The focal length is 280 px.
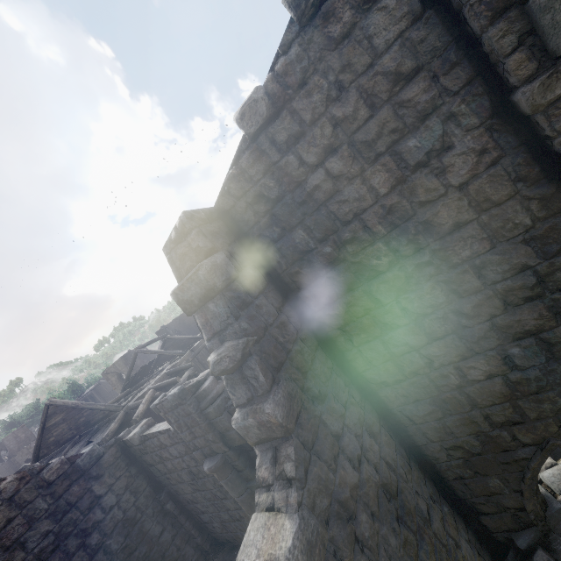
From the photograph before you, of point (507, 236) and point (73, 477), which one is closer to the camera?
point (507, 236)

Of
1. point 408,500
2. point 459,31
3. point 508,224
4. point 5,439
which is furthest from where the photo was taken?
point 5,439

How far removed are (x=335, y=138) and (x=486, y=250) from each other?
102 inches

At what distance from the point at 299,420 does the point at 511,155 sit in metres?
4.21

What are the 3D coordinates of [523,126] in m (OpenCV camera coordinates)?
(2.80, -1.77, 3.23)

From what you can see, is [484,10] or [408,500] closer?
[484,10]

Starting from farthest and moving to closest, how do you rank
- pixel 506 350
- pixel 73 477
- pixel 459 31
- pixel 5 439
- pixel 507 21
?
pixel 5 439 > pixel 73 477 > pixel 506 350 > pixel 459 31 > pixel 507 21

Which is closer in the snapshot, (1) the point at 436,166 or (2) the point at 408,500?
(1) the point at 436,166

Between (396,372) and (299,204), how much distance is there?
133 inches

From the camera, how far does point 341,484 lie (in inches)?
144

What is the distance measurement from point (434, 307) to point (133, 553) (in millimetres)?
11483

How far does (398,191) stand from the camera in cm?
391

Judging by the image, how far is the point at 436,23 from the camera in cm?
316

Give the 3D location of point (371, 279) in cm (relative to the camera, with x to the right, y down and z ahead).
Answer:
(146, -2, 451)

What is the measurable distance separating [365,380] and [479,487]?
2.95 m

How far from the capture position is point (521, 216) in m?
3.54

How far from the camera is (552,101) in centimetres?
284

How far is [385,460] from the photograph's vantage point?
4676mm

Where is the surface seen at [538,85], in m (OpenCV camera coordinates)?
(2.61, -1.97, 2.84)

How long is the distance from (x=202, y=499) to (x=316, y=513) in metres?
8.39

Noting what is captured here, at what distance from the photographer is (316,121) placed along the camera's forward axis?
3.95 meters

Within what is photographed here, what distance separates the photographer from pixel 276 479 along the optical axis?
339cm

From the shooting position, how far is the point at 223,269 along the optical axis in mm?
4207
